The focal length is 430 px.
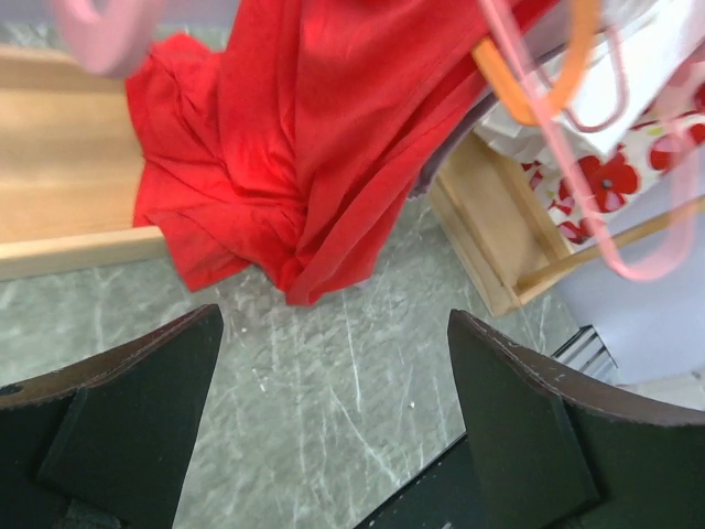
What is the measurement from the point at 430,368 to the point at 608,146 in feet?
1.197

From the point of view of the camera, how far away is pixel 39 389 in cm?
7.6

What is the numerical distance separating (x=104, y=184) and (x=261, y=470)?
1.188 ft

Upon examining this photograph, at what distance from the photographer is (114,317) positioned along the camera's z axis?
0.445m

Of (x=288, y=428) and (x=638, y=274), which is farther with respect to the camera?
(x=638, y=274)

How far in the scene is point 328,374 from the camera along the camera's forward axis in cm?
53.6

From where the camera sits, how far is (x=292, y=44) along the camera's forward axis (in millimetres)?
446

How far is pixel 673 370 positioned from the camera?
0.750 metres

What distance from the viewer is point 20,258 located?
386 mm

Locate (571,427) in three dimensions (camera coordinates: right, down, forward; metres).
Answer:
(0.034, 0.025, 0.067)

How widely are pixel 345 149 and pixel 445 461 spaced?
429mm

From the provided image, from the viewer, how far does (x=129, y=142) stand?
51.6 cm

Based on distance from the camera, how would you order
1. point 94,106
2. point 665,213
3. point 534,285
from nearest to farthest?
point 94,106 → point 665,213 → point 534,285

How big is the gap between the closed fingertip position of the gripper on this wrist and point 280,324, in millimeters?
393

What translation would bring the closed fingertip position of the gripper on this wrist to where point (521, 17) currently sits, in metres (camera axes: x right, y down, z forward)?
(0.102, -0.158, 0.091)

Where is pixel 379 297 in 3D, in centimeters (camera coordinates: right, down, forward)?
(4.1, 4.2, 61.7)

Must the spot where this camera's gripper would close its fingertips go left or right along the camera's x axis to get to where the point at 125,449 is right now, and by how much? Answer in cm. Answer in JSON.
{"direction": "left", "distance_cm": 4.1}

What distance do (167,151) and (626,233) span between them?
0.630 m

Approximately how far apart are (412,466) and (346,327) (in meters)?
0.194

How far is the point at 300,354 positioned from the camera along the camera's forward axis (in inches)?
20.78

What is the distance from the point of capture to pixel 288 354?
520mm

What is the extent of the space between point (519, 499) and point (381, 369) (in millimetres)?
496

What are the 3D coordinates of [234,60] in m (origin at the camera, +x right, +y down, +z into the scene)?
(-0.137, -0.243, 0.502)

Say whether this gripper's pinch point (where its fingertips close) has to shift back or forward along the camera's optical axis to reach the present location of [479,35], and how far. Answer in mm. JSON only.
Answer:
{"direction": "forward", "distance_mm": 97}

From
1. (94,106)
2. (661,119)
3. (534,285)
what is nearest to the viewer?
(661,119)

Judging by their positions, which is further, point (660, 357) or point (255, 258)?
point (660, 357)

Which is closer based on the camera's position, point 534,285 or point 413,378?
point 413,378
